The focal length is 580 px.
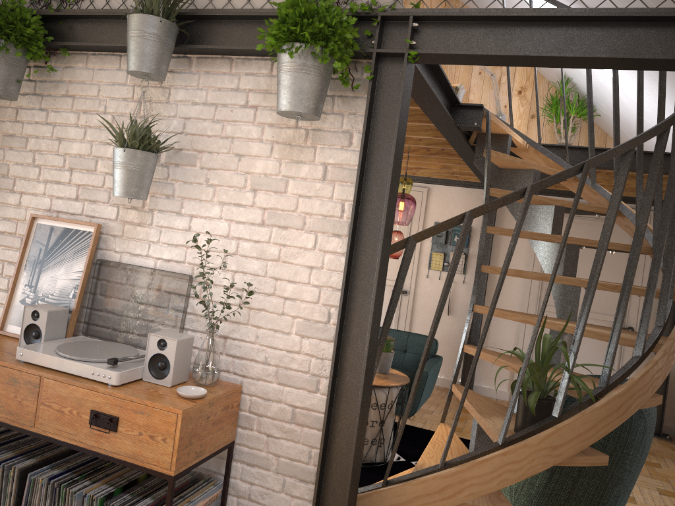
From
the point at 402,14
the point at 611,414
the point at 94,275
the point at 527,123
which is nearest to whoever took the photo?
the point at 402,14

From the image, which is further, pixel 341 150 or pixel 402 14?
pixel 341 150

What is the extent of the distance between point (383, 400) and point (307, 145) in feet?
7.82

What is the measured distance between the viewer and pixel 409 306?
7.00 metres

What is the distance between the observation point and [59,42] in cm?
276

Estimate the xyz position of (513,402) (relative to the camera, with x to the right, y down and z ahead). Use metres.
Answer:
(0.70, 0.69, 2.32)

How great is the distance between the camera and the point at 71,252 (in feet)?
8.93

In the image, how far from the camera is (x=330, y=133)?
7.82 feet

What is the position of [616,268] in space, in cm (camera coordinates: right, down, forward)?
(300, 43, 629)

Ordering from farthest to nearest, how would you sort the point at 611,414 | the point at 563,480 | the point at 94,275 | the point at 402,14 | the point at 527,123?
the point at 527,123, the point at 563,480, the point at 94,275, the point at 611,414, the point at 402,14

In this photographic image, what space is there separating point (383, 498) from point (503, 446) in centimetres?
52

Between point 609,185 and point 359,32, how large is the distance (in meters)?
4.24

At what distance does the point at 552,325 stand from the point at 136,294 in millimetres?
2042

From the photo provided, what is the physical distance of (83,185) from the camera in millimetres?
2793

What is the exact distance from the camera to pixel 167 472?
6.68ft

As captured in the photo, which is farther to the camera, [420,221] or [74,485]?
[420,221]

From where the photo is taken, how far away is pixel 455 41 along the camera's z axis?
219 cm

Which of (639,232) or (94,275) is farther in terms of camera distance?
(94,275)

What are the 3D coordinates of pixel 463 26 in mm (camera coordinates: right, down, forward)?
(469, -756, 2183)

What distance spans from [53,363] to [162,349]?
0.42 metres

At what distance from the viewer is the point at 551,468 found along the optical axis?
3.33 metres

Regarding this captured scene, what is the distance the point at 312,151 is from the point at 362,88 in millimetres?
321

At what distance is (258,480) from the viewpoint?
2.42 meters
